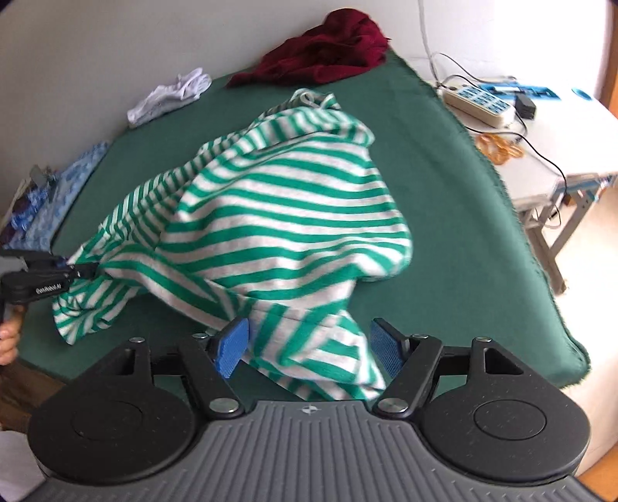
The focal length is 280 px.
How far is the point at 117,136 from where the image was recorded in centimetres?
80.0

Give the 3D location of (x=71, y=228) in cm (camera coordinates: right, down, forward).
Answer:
(-53.7, -5.2, 49.3)

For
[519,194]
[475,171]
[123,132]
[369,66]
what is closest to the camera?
[475,171]

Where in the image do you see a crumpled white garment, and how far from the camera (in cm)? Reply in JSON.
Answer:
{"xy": [170, 97], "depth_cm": 64.8}

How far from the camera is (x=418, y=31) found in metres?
0.546

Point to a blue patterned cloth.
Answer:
[58,193]

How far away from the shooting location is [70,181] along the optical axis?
0.722 metres

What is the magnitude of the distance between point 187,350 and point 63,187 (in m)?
1.057

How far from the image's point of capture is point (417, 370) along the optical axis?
7.2 cm

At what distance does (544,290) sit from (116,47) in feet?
3.506

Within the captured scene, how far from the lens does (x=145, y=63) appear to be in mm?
611

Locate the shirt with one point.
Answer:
(286, 216)

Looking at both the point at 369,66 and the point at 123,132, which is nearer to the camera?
the point at 369,66

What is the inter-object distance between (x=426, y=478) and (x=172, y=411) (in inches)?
2.11

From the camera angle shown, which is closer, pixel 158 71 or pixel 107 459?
pixel 107 459

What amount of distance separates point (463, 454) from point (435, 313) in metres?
0.211

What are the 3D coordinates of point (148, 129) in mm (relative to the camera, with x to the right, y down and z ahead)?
(-441, -337, 665)

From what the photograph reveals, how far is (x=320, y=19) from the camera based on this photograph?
1.807ft

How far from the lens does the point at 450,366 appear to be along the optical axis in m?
0.084

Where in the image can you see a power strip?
(479, 100)

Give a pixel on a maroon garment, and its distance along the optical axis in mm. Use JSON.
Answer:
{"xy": [325, 54], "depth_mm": 537}

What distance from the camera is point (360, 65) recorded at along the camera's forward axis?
0.507 meters
